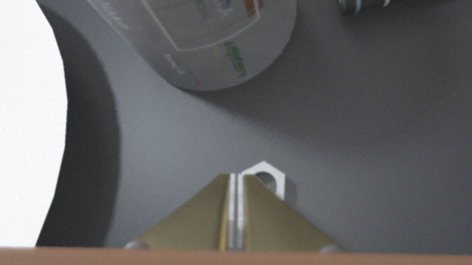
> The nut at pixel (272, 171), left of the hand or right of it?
right
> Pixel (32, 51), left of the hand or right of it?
left
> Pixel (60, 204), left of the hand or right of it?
left
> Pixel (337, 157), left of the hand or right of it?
right
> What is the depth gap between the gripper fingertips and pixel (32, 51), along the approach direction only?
4 centimeters
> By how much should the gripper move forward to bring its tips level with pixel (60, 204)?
2 centimeters
